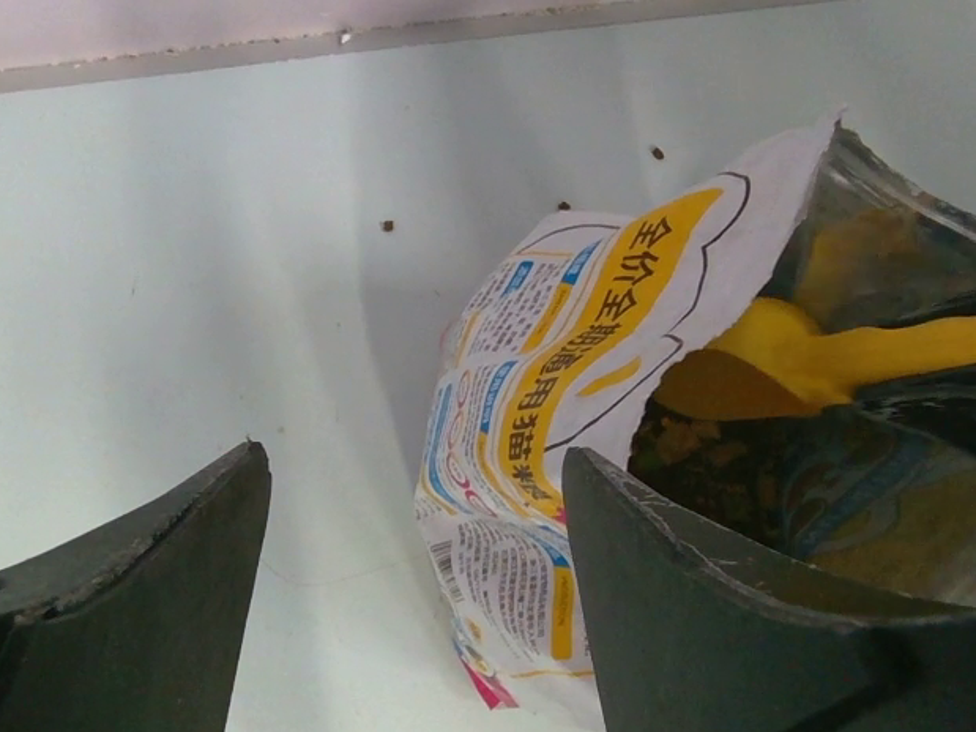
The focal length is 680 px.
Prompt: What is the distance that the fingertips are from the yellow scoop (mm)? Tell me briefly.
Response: The gap between the jaw tips and the yellow scoop is about 187 millimeters.

